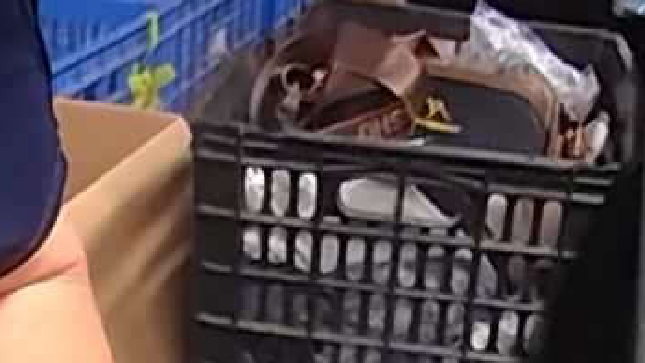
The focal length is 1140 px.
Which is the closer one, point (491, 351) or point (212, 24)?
point (491, 351)

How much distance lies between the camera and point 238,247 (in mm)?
869

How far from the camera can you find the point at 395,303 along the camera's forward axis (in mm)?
864

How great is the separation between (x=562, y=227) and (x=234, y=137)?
0.805ft

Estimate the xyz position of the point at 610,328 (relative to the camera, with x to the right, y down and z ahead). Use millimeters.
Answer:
(208, 106, 816)

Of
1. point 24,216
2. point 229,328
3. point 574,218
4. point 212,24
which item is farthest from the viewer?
point 212,24

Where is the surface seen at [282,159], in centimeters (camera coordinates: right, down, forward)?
(-2.9, -1.6, 82.6)

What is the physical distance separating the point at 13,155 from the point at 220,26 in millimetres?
2077

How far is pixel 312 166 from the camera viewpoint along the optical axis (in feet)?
2.722

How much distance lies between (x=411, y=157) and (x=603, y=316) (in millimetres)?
181

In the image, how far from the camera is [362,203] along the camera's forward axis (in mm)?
837

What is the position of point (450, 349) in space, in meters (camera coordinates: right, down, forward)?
(0.099, 0.130, 0.876)

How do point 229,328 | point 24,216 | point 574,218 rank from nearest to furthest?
point 24,216, point 574,218, point 229,328

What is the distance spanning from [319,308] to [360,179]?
0.114 metres

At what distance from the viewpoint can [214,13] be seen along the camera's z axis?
2370 mm

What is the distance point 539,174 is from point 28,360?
539 millimetres

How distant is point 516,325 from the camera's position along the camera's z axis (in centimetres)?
85.5

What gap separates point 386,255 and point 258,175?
112 mm

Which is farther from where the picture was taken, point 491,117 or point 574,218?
point 491,117

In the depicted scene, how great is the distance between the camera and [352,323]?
34.43 inches

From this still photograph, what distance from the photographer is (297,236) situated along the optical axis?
858mm

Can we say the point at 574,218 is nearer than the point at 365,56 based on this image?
Yes

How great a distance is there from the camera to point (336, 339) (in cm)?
88.2
